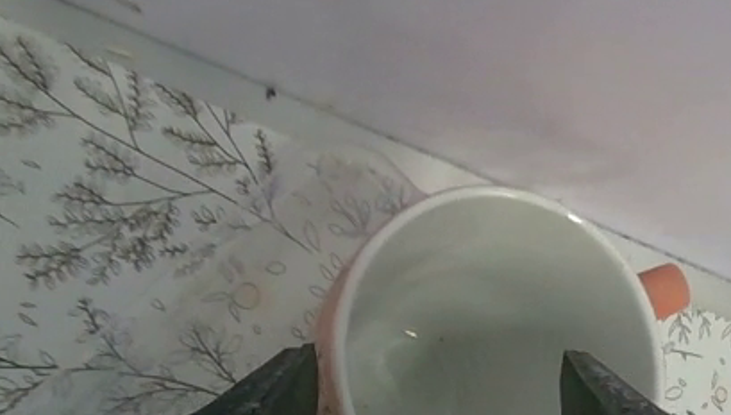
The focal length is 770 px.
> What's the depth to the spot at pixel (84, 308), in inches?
9.7
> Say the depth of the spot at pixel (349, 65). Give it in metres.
0.256
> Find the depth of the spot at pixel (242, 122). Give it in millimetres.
276
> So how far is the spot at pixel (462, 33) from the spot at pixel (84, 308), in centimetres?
14.2
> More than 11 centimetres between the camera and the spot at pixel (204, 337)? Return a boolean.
true
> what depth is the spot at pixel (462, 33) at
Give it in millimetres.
218
